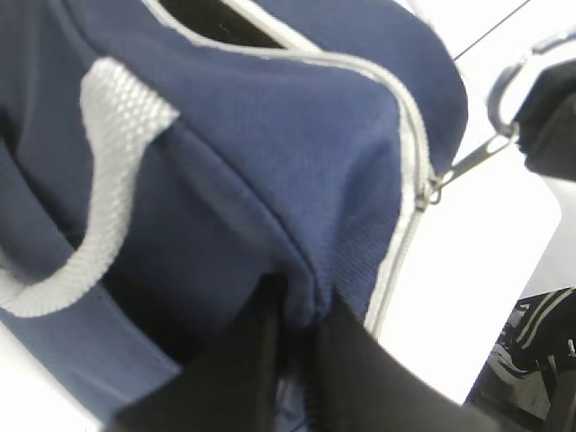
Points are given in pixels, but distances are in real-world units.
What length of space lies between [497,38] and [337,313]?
672 millimetres

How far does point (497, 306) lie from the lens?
47.9 centimetres

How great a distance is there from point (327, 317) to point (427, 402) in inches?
1.26

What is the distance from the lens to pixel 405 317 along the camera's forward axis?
41.1cm

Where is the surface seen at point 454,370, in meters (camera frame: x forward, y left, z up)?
(0.412, -0.154, -0.156)

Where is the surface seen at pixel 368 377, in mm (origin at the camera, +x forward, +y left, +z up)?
(71, -13, -28)

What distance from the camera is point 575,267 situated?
26.73 inches

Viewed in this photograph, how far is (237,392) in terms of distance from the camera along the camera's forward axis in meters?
0.065

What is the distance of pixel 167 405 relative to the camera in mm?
60

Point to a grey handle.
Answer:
(100,189)

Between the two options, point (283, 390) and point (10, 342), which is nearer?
point (283, 390)

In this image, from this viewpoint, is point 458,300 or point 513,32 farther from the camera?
point 513,32

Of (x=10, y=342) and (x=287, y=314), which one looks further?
(x=10, y=342)

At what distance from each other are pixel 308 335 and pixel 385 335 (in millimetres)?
311

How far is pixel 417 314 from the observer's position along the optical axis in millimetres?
420

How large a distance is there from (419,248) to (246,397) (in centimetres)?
42.4

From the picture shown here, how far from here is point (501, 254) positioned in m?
0.525

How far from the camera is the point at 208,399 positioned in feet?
0.205
